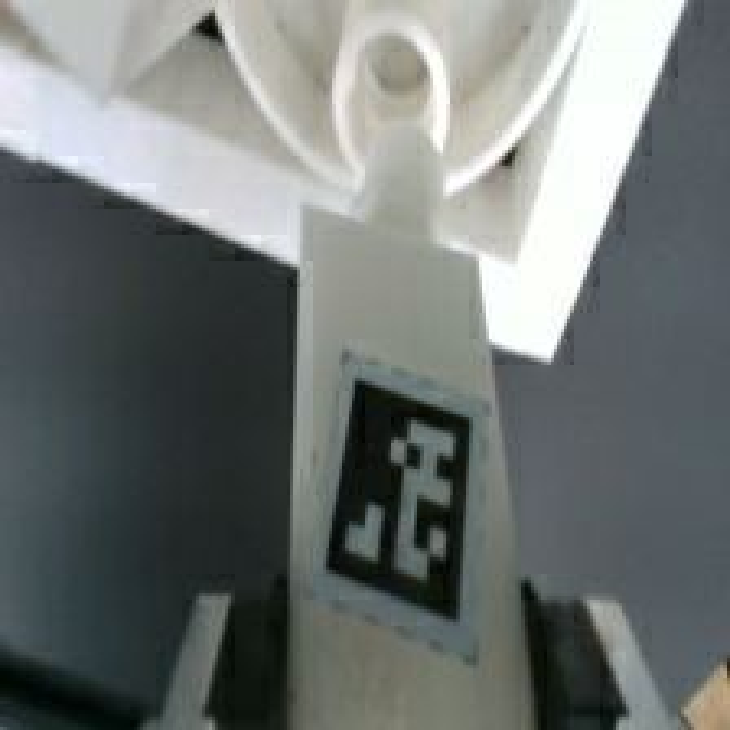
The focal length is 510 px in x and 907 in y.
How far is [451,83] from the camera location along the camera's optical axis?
0.160 m

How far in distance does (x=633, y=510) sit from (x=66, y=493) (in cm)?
30.2

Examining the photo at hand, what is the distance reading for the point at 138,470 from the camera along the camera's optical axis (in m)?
0.278

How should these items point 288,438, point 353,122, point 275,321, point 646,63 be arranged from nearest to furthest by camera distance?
point 646,63, point 353,122, point 275,321, point 288,438

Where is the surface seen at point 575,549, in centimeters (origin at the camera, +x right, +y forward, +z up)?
(10.3, 25.9, -5.4)

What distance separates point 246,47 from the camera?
0.143 meters

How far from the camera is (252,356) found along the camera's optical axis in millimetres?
232

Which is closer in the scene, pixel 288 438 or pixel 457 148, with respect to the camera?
pixel 457 148

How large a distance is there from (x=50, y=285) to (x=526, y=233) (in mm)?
204

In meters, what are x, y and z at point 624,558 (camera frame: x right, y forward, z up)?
(0.126, 0.257, -0.056)

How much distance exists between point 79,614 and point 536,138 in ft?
1.136

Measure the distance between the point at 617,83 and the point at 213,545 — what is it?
248 mm

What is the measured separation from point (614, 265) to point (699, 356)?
4.4 cm

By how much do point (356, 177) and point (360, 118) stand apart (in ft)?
0.033

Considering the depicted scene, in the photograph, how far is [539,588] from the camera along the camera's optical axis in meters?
0.275

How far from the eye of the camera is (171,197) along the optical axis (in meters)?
0.165

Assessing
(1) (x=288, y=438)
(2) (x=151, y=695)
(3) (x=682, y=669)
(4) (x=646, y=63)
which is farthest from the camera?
(2) (x=151, y=695)

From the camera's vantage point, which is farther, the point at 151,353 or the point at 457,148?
the point at 151,353

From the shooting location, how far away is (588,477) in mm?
236

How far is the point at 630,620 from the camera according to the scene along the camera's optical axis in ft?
0.907

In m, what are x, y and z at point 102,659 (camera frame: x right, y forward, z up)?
(-0.197, 0.380, -0.124)

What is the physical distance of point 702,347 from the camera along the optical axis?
0.654ft
